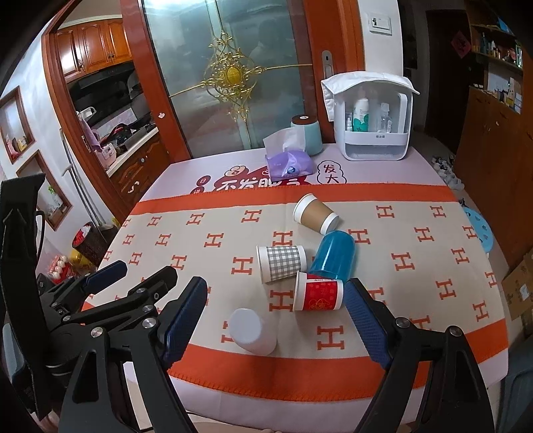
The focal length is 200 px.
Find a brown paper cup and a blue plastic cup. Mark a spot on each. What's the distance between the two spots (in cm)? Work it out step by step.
Brown paper cup: pixel (311, 212), depth ≈ 44.8 cm
Blue plastic cup: pixel (335, 254), depth ≈ 36.0 cm
Gap across the image ≈ 8.8 cm
Depth gap = 44.8 − 36.0 = 8.8 cm
Straight-line distance = √(gap across the image² + depth gap²) = √(8.8² + 8.8²) = 12.4 cm
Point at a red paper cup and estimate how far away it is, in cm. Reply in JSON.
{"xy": [315, 292], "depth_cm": 31.7}
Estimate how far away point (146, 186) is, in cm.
161.5
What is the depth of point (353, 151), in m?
0.652
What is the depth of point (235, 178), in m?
0.708
